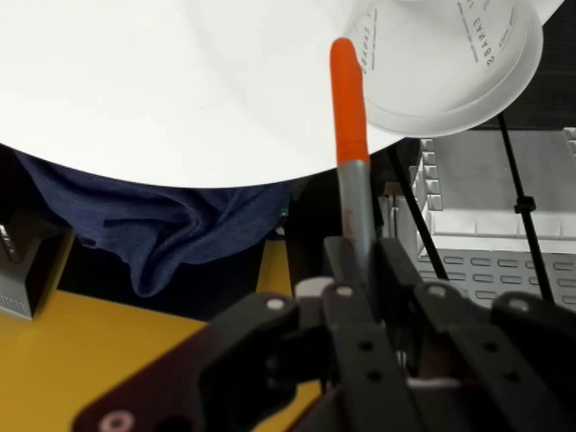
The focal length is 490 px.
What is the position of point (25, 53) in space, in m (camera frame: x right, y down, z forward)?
(-0.207, -0.128, 0.380)

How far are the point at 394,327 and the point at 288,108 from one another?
29.5 cm

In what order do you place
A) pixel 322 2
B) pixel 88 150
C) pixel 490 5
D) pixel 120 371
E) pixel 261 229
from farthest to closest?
pixel 120 371 > pixel 261 229 > pixel 88 150 > pixel 322 2 > pixel 490 5

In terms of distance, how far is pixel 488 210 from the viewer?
121.1cm

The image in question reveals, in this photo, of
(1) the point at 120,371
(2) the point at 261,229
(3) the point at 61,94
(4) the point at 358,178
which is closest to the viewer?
(4) the point at 358,178

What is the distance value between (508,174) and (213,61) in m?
1.093

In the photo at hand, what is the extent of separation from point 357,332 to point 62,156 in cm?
45.2

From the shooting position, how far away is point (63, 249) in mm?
1441

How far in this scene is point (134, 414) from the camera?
0.085m

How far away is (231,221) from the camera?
29.08 inches

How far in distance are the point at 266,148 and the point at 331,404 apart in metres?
0.375

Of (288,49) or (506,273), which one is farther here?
(506,273)

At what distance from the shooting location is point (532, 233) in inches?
40.87

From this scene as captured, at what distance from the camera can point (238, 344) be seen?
0.341 feet

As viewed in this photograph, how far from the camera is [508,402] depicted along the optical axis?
0.270 feet

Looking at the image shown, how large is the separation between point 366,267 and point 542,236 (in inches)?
44.98

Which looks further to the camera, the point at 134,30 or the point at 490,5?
the point at 134,30

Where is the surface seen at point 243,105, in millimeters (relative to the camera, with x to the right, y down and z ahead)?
(-37, -93, 410)

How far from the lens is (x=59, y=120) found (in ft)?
1.435

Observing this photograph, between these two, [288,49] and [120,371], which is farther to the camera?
[120,371]

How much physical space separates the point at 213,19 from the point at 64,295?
124.1 cm

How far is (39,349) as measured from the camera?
50.70 inches

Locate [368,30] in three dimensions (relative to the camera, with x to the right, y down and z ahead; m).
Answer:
(0.048, -0.112, 0.298)
